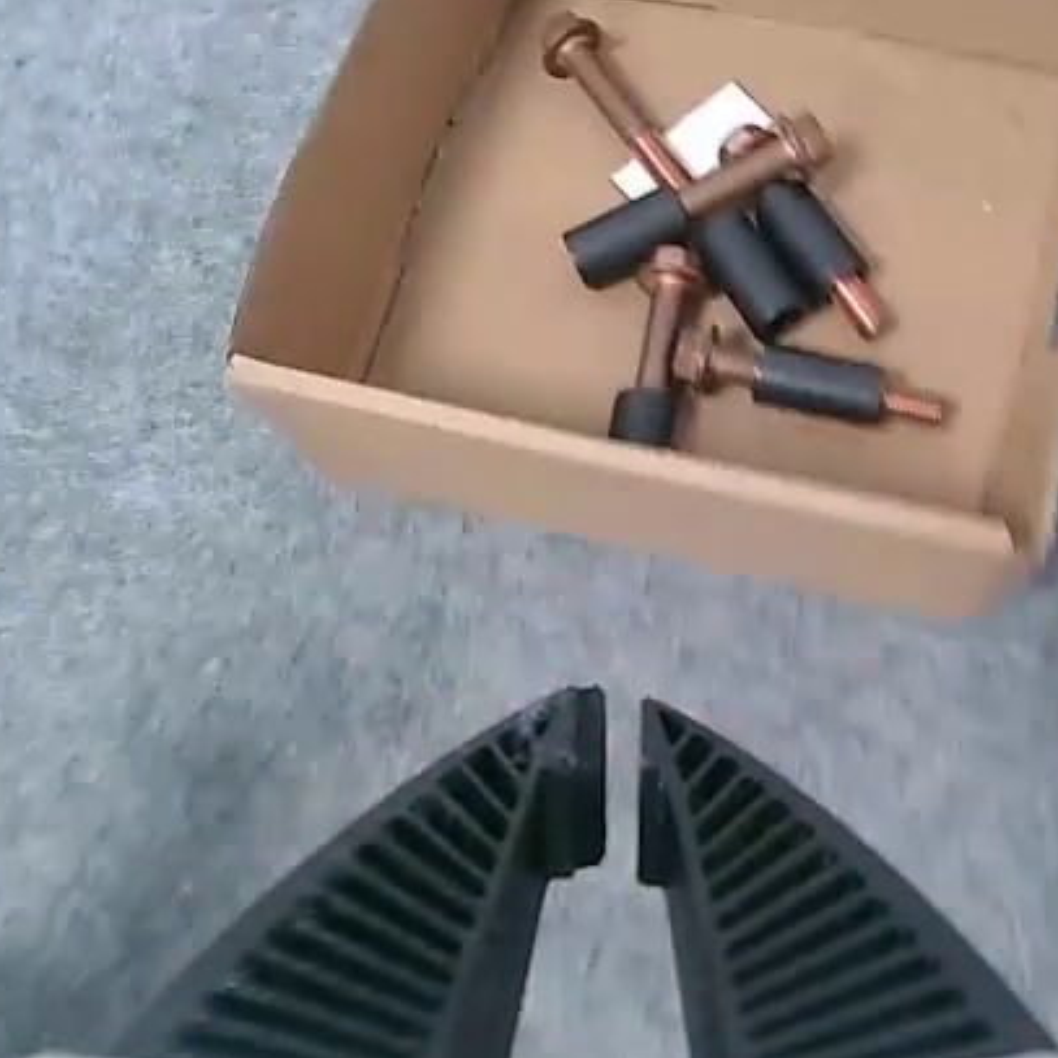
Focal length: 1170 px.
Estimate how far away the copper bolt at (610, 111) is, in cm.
36.3
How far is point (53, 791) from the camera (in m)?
0.311
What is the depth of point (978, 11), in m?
0.344
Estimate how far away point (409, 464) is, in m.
0.298
